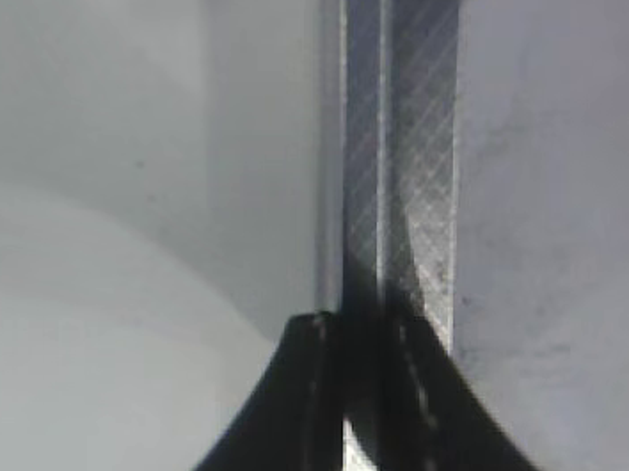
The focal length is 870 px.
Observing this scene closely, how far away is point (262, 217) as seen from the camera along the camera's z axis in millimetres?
135

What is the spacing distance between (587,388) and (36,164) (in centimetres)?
9.0

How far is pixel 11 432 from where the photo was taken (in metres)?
0.145

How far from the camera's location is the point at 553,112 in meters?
0.126

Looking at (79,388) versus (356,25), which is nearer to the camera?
(356,25)

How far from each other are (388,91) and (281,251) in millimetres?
33

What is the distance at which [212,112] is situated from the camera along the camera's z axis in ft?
0.422

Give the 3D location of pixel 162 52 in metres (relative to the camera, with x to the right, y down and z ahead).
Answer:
(-0.022, -0.026, 0.124)

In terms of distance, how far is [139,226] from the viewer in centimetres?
13.4

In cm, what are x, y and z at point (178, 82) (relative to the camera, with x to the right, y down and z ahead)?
(-2.0, -2.2, 12.6)

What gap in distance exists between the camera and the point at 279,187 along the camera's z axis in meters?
0.134

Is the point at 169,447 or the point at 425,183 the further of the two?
the point at 169,447

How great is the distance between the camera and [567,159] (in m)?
0.129

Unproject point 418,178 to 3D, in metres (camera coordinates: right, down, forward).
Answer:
(0.015, -0.008, 0.123)

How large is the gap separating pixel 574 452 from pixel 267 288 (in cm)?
5.5

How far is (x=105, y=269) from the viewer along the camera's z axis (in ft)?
0.446

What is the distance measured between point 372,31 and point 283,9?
15 millimetres

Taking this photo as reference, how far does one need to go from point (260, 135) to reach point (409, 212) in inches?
1.00

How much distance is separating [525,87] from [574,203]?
0.021 metres

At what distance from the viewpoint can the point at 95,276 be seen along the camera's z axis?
13.6cm
